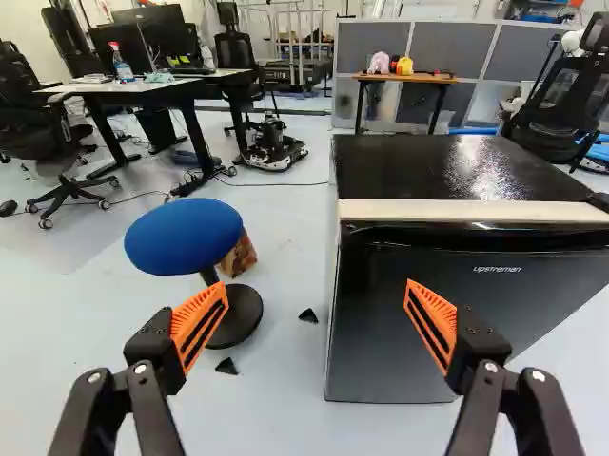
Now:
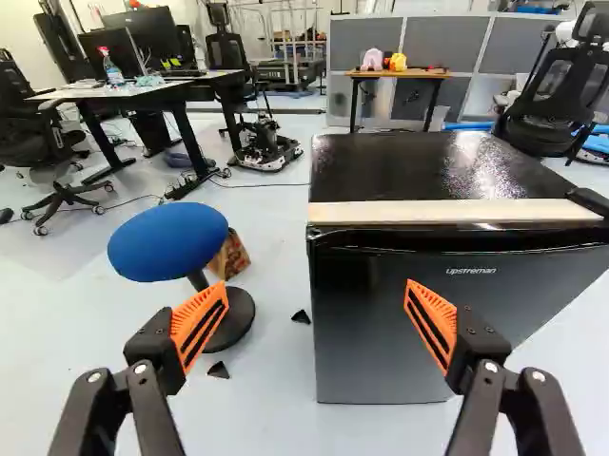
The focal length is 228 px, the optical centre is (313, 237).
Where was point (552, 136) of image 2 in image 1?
[558, 143]
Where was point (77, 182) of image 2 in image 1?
[82, 177]
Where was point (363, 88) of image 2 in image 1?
[369, 91]
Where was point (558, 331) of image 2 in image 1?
[561, 334]
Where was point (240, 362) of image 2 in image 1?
[248, 359]
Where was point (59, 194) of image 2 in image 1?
[64, 187]
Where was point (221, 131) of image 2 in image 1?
[226, 130]
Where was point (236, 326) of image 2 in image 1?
[243, 323]
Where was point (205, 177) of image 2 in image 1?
[211, 174]
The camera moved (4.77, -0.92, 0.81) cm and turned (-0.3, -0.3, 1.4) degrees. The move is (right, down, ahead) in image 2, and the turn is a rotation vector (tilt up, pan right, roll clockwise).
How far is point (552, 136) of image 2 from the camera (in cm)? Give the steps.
Same point in image 1: (558, 143)
Lens distortion: too large to triangulate
Estimated depth ≈ 143.6 cm
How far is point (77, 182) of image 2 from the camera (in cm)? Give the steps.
Same point in image 1: (82, 177)
Lens distortion: too large to triangulate
Estimated depth ≈ 218.5 cm
